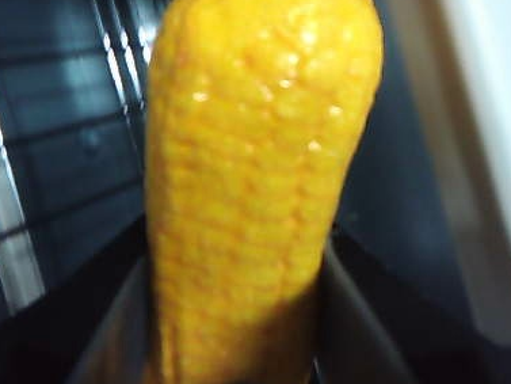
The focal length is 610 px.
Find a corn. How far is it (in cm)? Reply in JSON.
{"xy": [267, 59], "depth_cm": 8.8}
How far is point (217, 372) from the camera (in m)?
0.10
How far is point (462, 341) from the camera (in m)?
0.08
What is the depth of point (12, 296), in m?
0.22
